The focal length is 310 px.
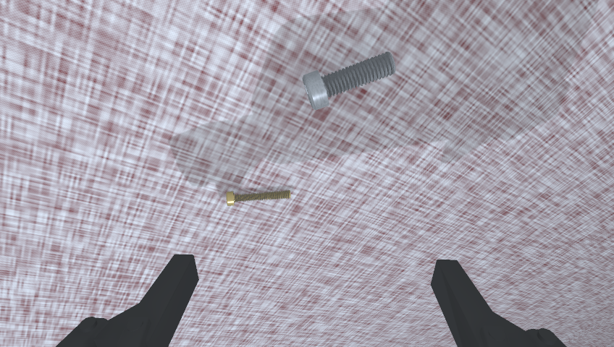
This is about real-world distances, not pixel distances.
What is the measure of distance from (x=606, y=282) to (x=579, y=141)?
0.932 ft

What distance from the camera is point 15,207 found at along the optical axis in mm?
147

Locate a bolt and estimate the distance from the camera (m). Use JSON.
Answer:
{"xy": [255, 196], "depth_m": 0.165}

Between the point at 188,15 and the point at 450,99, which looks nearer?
the point at 188,15

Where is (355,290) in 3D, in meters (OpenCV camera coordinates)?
(0.041, 0.099, 0.259)

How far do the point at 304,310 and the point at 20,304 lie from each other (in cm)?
19.4

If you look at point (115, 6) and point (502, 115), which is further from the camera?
point (502, 115)

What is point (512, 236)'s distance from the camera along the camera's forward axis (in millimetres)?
254

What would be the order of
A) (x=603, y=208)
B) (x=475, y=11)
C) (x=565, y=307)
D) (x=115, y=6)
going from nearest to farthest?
(x=115, y=6) → (x=475, y=11) → (x=603, y=208) → (x=565, y=307)

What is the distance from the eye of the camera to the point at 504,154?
190mm

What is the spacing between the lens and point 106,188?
150mm

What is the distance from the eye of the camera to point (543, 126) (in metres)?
0.18

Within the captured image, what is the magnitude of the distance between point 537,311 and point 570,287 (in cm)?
5.3

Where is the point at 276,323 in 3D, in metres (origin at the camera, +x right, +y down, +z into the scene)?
(-0.027, 0.132, 0.269)

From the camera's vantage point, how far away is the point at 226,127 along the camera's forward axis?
0.14m

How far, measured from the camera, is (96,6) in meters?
0.10

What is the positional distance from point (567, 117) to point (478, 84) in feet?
0.24

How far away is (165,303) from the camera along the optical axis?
0.350ft
